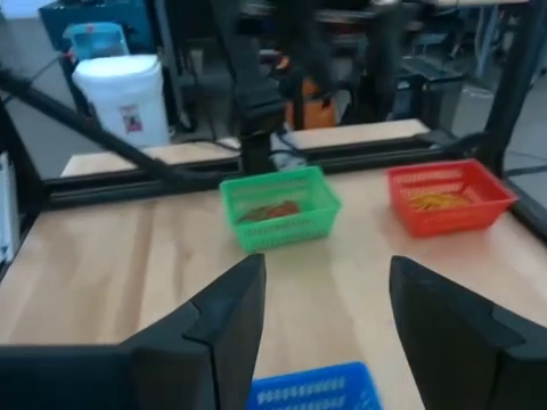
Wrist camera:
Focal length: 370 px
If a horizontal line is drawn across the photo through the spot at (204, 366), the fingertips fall above it.
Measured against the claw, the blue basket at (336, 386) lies right.
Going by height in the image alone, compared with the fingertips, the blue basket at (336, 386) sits lower.
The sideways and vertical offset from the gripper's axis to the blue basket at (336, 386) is 3 cm to the right and 20 cm down.
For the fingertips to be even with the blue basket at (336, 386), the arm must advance 15 cm.
